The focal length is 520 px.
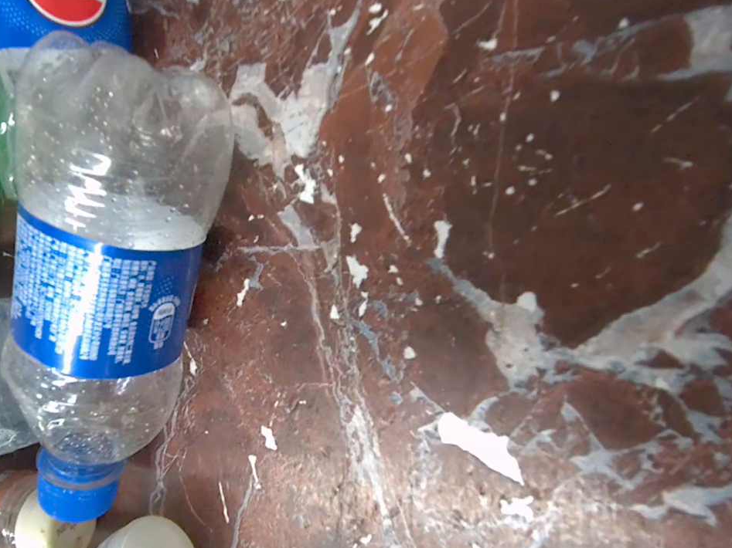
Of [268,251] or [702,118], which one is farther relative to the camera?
[268,251]

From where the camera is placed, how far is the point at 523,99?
14.9 centimetres

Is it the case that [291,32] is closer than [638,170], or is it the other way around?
[638,170]

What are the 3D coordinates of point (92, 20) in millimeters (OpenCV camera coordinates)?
(-92, -79, 169)

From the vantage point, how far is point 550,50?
146 mm

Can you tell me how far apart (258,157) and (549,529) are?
14.1 centimetres

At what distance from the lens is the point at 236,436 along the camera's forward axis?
0.190 meters

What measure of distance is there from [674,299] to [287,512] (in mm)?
136

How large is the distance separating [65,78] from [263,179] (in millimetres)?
67

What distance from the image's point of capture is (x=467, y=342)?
158 mm

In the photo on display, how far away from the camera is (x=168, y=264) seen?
0.153 meters

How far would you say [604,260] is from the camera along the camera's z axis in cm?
14.4

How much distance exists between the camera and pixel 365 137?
0.543 feet

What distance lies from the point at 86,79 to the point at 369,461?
0.134 meters

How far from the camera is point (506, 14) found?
5.90 inches

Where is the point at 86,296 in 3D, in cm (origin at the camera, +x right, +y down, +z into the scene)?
(-8.1, 0.6, 14.1)

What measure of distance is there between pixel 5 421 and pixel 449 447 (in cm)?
15.7

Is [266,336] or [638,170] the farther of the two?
[266,336]

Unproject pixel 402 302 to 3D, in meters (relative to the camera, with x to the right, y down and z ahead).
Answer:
(0.010, 0.009, 0.164)

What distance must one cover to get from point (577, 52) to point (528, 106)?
1.5 cm

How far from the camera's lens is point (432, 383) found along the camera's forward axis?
0.162 meters
